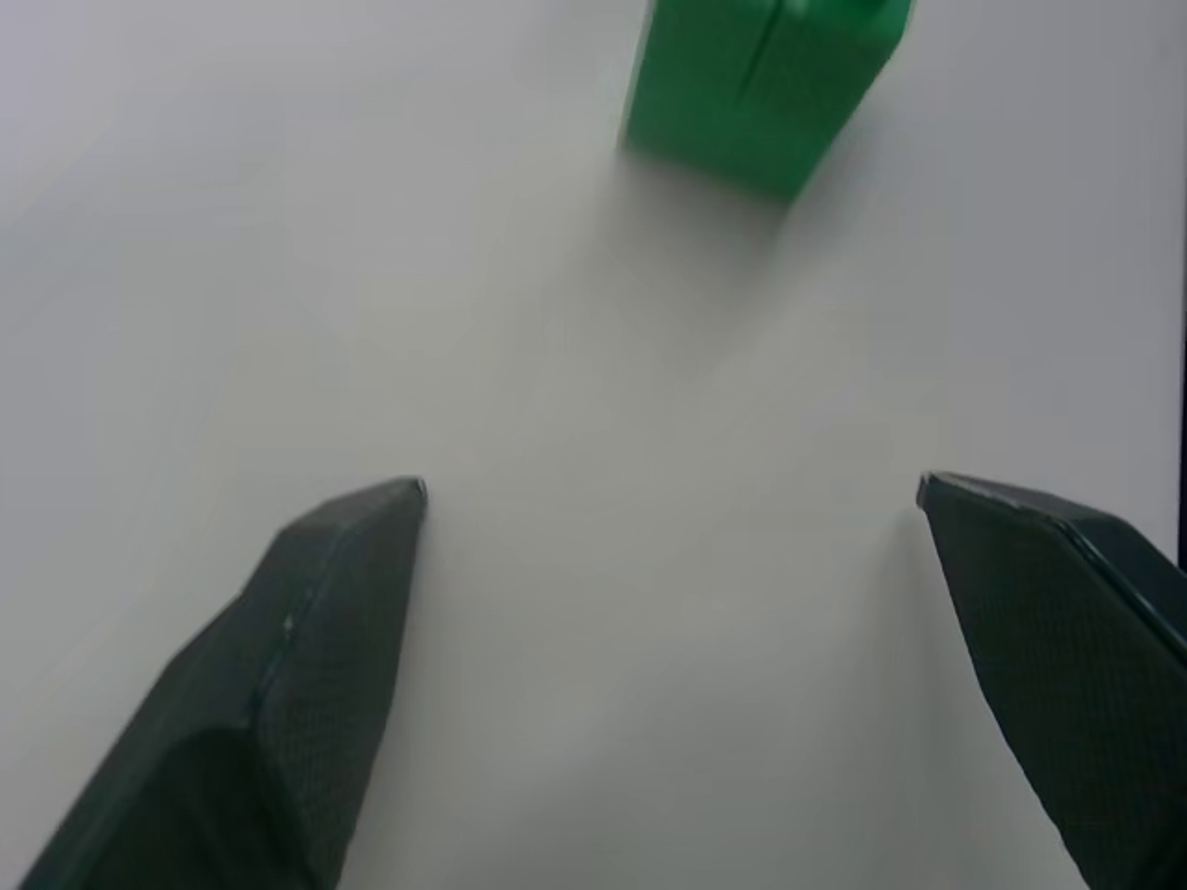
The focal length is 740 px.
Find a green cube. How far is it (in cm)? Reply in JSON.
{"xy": [748, 84], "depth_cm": 10.0}
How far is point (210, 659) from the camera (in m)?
0.061
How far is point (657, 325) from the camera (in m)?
0.115
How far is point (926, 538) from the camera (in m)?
0.106
